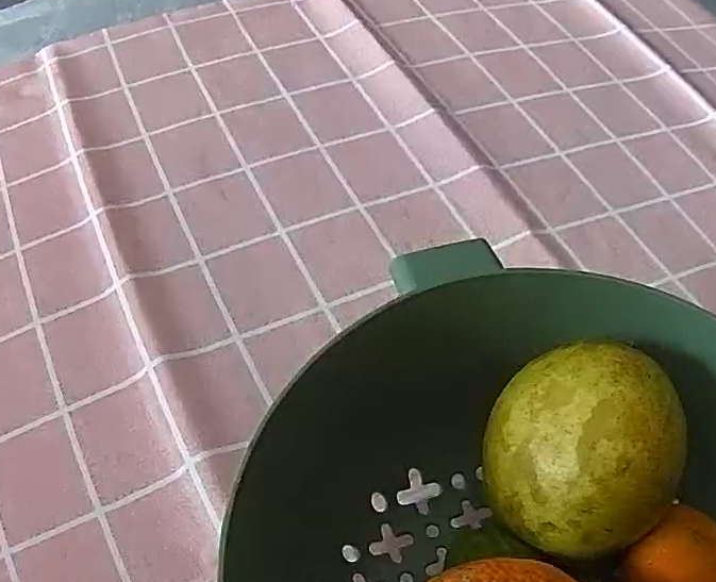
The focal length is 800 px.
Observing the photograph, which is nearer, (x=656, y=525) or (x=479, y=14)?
(x=656, y=525)

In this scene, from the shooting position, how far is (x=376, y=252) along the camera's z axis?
351mm

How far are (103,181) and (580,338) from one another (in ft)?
0.79

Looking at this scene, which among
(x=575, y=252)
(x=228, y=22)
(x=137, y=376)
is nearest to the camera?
(x=137, y=376)

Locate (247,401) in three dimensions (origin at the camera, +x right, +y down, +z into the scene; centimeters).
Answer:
(-4.2, 4.0, 29.8)

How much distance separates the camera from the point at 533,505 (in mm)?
220

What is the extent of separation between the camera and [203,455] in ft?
0.91

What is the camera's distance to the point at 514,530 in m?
0.23

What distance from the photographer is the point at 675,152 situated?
0.42 meters

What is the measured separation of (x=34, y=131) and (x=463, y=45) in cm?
24.6

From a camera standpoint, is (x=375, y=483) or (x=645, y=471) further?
(x=375, y=483)

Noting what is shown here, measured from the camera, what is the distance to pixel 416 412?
0.848 ft

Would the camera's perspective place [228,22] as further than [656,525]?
Yes

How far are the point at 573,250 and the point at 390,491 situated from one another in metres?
0.15

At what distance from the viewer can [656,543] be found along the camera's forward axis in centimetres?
23.1

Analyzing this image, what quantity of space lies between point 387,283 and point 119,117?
17.8cm

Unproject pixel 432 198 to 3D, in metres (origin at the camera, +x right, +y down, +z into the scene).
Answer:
(0.034, -0.044, 0.375)

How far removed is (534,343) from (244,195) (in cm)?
17.1

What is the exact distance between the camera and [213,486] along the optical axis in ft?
0.88

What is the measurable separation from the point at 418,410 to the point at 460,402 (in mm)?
17

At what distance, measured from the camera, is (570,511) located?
21.4 cm

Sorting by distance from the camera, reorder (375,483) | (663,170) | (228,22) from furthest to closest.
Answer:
(228,22)
(663,170)
(375,483)

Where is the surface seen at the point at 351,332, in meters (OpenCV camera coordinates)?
(-0.002, 0.011, 0.221)
